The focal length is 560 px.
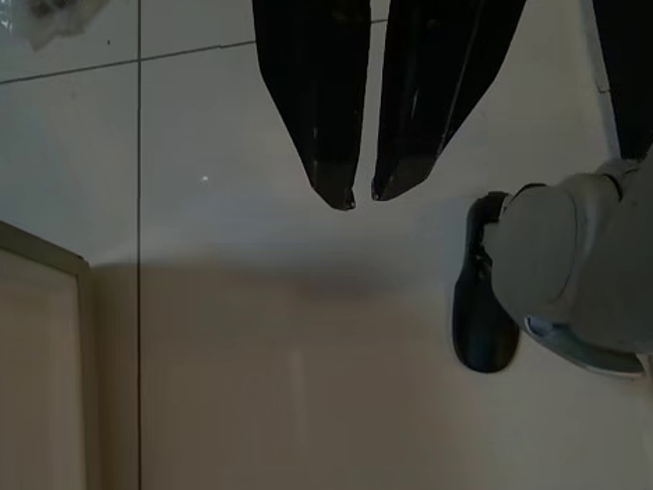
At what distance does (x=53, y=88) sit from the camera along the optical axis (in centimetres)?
67.2

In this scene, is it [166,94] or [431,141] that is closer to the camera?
[431,141]

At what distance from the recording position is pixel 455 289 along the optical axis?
1.952 ft

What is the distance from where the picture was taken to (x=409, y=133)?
0.082 m

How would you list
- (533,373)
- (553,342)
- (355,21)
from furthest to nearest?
(533,373)
(553,342)
(355,21)

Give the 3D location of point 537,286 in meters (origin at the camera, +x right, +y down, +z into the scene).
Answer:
(0.110, 0.022, 0.292)

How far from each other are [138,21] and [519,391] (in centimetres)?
61.1

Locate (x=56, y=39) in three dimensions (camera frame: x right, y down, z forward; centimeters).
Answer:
(-33.3, -25.3, 68.2)

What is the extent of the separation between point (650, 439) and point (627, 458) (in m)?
0.030

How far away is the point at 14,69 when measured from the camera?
0.681 m

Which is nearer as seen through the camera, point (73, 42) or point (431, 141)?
point (431, 141)

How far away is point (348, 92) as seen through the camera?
74 millimetres

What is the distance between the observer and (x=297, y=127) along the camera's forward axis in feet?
0.262

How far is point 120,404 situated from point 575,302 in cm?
49.8

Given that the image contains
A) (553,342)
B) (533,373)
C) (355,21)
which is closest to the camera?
(355,21)

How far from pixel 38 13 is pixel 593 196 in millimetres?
684

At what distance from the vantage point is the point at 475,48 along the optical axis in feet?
0.236

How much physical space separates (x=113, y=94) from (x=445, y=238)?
426mm

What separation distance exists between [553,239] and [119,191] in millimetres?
512

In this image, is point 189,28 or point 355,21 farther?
point 189,28

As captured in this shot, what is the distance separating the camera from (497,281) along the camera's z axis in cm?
36.5

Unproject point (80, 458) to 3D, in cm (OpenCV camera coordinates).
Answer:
(-23.8, 20.6, 51.4)

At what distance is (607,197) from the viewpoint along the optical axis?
0.251 meters
